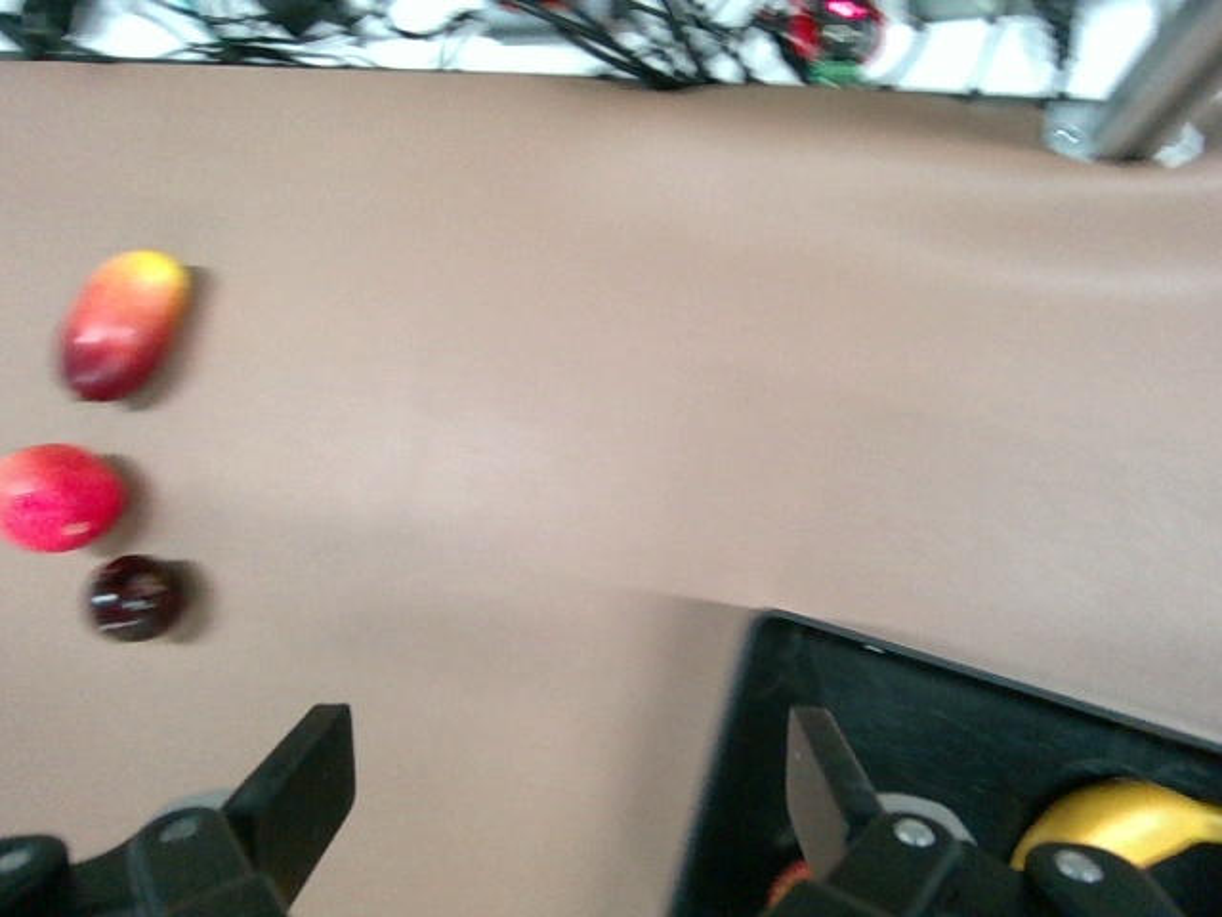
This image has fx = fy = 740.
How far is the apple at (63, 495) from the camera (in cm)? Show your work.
Actual span ≈ 7.6 cm
Edge pixels: (63, 444), (63, 551)
Span in the image = 551 - 444 = 107 px
Distance from the camera = focal length × actual span / span in the image = 740 × 7.6 / 107 = 52.6 cm
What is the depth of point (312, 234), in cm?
55.5
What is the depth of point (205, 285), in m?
0.569
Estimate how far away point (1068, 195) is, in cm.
45.1
